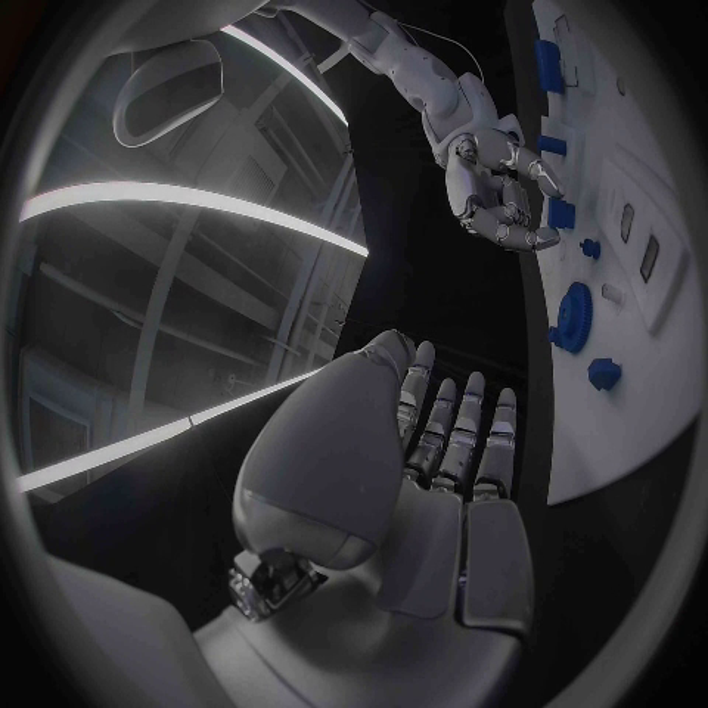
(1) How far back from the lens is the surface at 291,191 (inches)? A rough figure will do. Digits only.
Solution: 81
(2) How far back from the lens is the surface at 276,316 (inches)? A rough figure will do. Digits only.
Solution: 90
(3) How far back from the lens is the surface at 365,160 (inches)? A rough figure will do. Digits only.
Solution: 44
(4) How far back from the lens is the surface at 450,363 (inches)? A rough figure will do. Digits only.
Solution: 43
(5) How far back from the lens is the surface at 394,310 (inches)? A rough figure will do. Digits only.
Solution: 55
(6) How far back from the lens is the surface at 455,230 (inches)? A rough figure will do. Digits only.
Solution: 37
